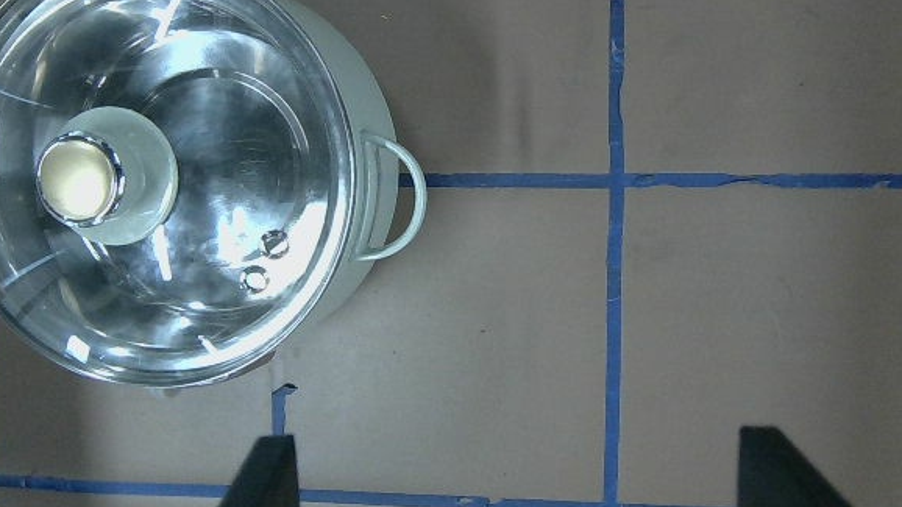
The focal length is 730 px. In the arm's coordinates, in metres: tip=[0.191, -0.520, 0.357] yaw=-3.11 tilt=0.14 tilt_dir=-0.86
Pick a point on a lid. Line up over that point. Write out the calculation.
Lid: pixel (223, 264)
Going straight down, the gripper lands at: (525, 265)
Offset right in the image ~ -0.204 m
Offset up in the image ~ 0.009 m
Image right, in the arm's axes = (cos(yaw), sin(yaw)) = (cos(-3.11), sin(-3.11)) = (-1.000, -0.032)
Image up, in the arm's axes = (-sin(yaw), cos(yaw)) = (0.032, -1.000)
Move = offset right * image right + offset up * image up = -0.204 * (-1.000, -0.032) + 0.009 * (0.032, -1.000) = (0.204, -0.002) m
New position = tip + move = (0.191, -0.520) + (0.204, -0.002) = (0.395, -0.522) m
Distance to move = sqrt(0.204**2 + (-0.002)**2) = 0.204 m
Lined up already (within 0.02 m)? 0.204 >= 0.02, so no
